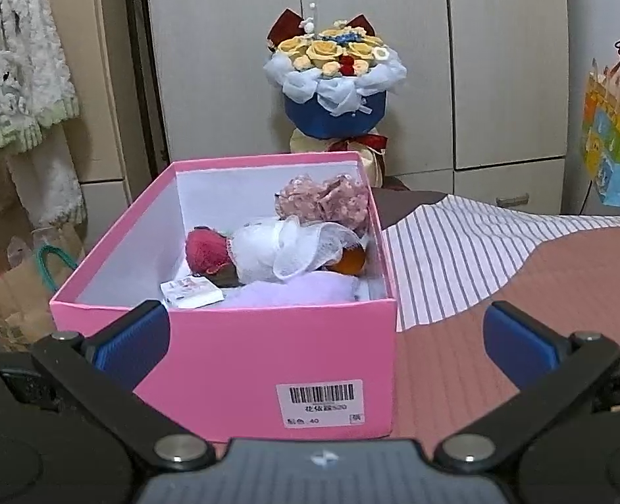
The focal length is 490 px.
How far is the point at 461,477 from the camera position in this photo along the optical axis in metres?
0.058

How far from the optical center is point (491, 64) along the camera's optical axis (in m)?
1.090

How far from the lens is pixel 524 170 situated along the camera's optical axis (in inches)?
48.29

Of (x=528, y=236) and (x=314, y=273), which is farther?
(x=528, y=236)

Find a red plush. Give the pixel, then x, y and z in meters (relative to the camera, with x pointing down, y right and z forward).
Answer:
[209, 249], at (-0.002, -0.097, 0.472)

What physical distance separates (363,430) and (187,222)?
33.4 cm

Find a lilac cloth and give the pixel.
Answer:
(297, 292)

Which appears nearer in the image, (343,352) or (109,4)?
(343,352)

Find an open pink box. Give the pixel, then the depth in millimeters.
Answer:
[244,364], 271 millimeters

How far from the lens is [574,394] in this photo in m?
0.072

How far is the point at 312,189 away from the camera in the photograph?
0.410m

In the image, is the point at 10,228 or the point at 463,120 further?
the point at 10,228

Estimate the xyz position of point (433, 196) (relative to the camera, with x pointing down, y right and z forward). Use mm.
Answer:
(-79, 180, 699)

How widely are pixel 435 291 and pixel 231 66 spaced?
816 millimetres

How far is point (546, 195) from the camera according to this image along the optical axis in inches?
49.79

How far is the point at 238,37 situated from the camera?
102.9 centimetres

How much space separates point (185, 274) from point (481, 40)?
0.945 m

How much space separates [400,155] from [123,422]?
117.0 centimetres

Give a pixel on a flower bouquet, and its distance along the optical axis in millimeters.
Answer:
[336, 81], 822 millimeters

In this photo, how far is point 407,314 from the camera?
1.395ft

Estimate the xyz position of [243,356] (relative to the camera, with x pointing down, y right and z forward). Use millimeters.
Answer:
(59, -37, 268)
